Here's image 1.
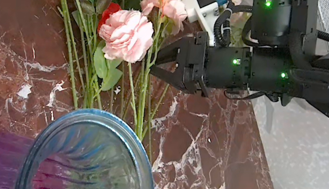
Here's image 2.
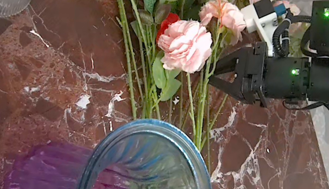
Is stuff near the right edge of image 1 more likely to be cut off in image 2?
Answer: yes
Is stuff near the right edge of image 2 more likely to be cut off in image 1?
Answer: no
